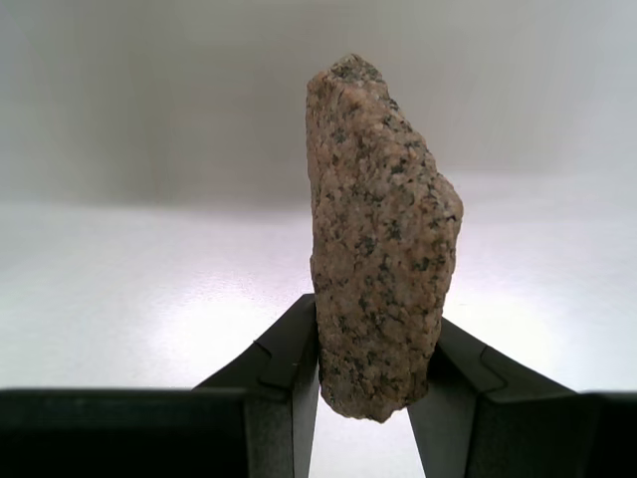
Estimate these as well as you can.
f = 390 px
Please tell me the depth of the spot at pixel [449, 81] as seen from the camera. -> About 0.131 metres.
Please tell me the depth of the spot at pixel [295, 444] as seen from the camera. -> About 0.064 metres.
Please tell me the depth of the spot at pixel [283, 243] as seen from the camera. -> About 0.142 metres.
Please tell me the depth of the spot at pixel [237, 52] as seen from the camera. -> About 0.122 metres.
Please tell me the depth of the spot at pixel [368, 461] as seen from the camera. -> About 0.175 metres.
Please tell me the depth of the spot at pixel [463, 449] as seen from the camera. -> About 0.063 metres.
